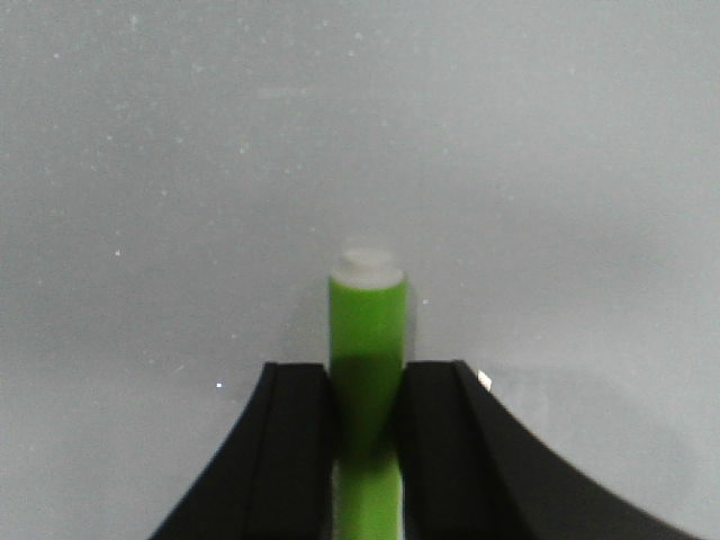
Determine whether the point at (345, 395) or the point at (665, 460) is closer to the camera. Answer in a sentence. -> The point at (345, 395) is the nearer one.
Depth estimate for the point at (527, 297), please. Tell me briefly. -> 11.8 centimeters or so.
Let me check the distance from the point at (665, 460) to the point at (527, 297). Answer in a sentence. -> It's about 5.2 centimeters.
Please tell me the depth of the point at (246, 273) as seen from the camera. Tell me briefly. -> Depth: 11.6 centimeters.
